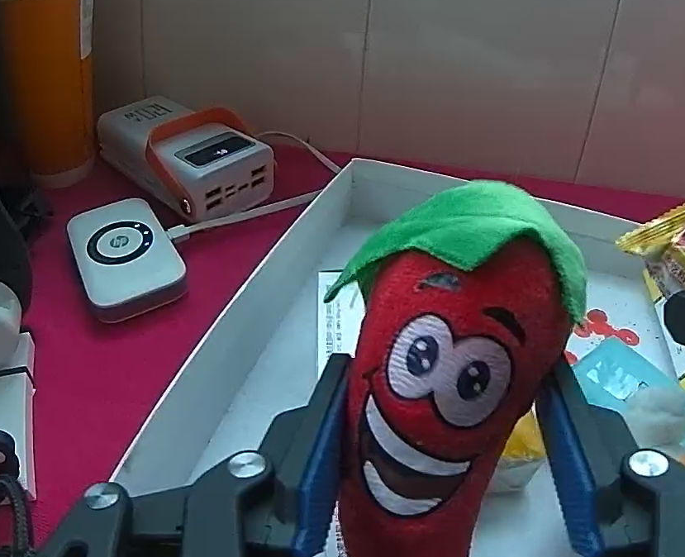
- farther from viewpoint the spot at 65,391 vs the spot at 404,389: The spot at 65,391.
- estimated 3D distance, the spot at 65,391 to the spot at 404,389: 195 millimetres.
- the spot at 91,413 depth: 209 millimetres.
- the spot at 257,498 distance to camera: 79 millimetres.
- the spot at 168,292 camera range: 259 millimetres.
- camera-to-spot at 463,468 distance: 92 millimetres.
